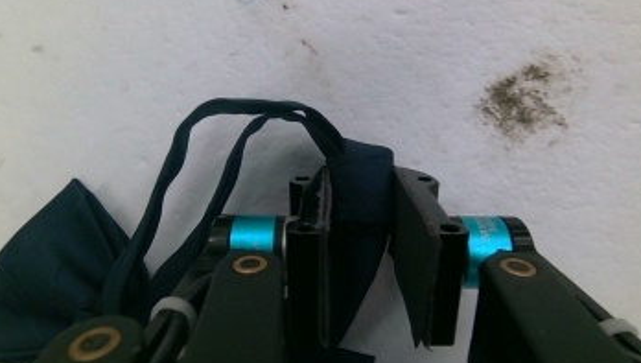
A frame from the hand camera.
Question: Who's closer to the camera, the spot at (x=34, y=332) or the spot at (x=133, y=78)?
Answer: the spot at (x=34, y=332)

Question: Where along the depth axis is the spot at (x=514, y=360), counting from the camera? Report lengths in mm. No need to be exact.
Answer: 56 mm

Question: What is the distance between the camera and the spot at (x=557, y=128)? Report lengths in mm. No need to be exact.
Answer: 111 mm

